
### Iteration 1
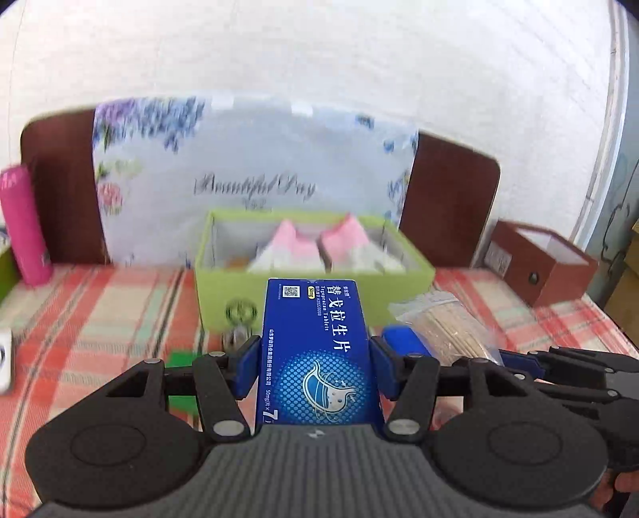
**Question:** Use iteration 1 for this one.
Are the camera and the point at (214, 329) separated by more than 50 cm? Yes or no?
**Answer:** no


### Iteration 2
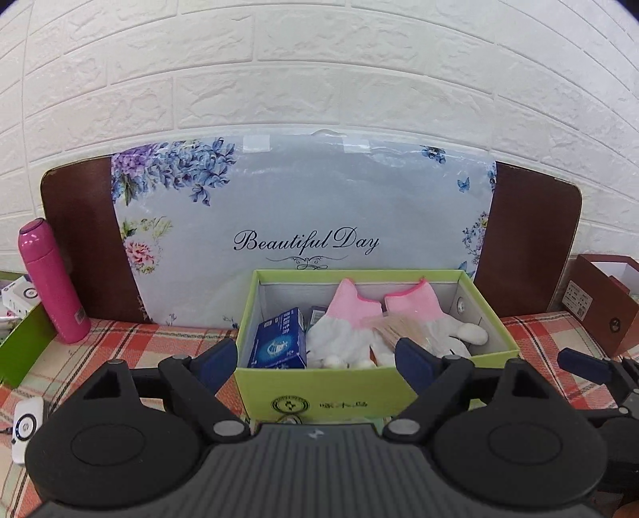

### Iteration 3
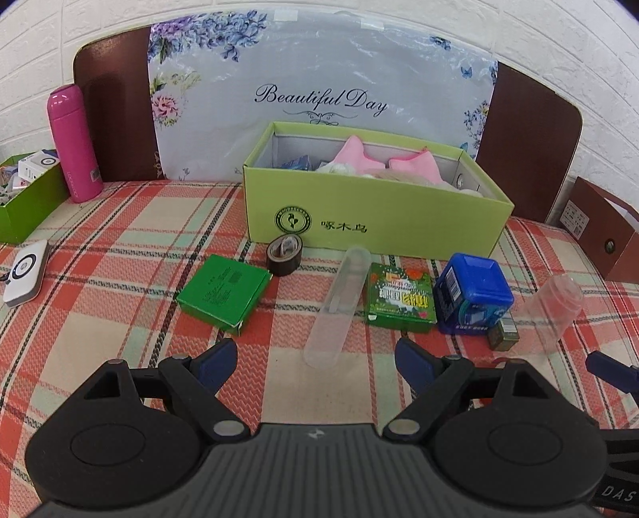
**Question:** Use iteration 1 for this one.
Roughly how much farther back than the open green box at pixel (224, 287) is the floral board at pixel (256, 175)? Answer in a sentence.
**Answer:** The front-to-back separation from the open green box at pixel (224, 287) back to the floral board at pixel (256, 175) is 9.9 cm.

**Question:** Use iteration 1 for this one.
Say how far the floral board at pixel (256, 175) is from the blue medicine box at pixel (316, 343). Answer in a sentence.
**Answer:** From the floral board at pixel (256, 175) to the blue medicine box at pixel (316, 343) it is 32.6 cm.


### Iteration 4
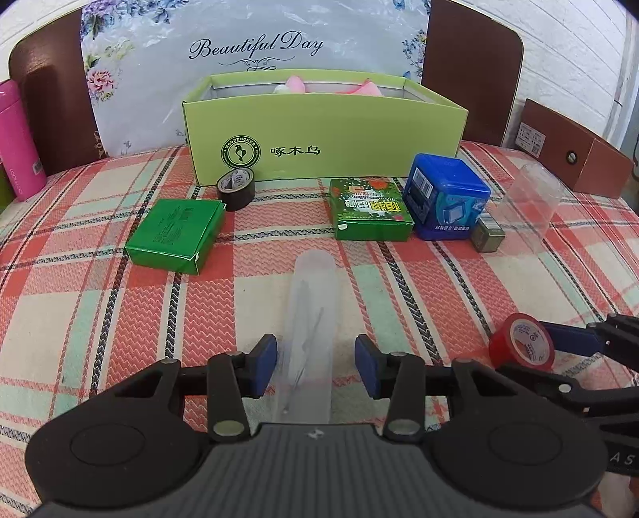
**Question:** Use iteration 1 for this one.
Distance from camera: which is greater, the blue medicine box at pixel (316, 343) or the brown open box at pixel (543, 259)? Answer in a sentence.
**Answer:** Of the blue medicine box at pixel (316, 343) and the brown open box at pixel (543, 259), the camera is farther from the brown open box.

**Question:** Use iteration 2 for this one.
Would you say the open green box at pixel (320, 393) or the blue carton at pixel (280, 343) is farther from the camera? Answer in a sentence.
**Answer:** Between the blue carton at pixel (280, 343) and the open green box at pixel (320, 393), the one that lies farther from the camera is the blue carton.

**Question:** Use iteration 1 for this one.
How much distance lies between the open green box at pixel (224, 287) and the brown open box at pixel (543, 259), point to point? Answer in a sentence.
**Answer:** Taking depth into account, the open green box at pixel (224, 287) and the brown open box at pixel (543, 259) are 54.4 cm apart.

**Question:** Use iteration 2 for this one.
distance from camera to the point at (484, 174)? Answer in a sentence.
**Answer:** The camera depth at the point at (484, 174) is 31.5 cm.

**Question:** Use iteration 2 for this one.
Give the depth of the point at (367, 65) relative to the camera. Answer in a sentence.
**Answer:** From where the picture was taken, the point at (367, 65) is about 27.3 cm away.

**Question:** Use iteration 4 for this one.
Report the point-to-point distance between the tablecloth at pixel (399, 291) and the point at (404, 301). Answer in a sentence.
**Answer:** The 3D distance between the tablecloth at pixel (399, 291) and the point at (404, 301) comes to 0.9 cm.

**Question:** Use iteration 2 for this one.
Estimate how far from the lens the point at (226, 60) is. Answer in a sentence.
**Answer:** Seen from the camera, the point at (226, 60) lies at a depth of 26.1 cm.

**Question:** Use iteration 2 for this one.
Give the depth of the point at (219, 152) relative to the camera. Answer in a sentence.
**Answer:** From the look of it, the point at (219, 152) is 29.5 cm from the camera.

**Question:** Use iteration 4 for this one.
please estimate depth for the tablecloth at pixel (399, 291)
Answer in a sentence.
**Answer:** Along the camera's viewing axis, the tablecloth at pixel (399, 291) is 19.6 cm out.

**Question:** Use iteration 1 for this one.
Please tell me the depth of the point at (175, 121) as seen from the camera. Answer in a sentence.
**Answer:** The depth of the point at (175, 121) is 32.7 cm.

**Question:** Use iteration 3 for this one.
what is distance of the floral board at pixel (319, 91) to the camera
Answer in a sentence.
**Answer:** Measured from the camera, the floral board at pixel (319, 91) is 33.6 cm away.

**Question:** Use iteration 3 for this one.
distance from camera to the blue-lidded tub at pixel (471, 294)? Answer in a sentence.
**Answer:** In camera coordinates, the blue-lidded tub at pixel (471, 294) has a depth of 21.3 cm.

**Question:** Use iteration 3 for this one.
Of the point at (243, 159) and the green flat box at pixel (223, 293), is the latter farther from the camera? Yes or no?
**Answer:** no

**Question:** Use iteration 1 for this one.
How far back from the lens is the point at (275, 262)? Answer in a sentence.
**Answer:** The estimated depth of the point at (275, 262) from the camera is 38.3 cm.

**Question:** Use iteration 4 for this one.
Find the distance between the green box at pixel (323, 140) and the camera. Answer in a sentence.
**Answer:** The camera is separated from the green box at pixel (323, 140) by 25.7 cm.

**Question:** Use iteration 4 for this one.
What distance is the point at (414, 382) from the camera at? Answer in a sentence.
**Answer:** Along the camera's viewing axis, the point at (414, 382) is 8.0 cm out.

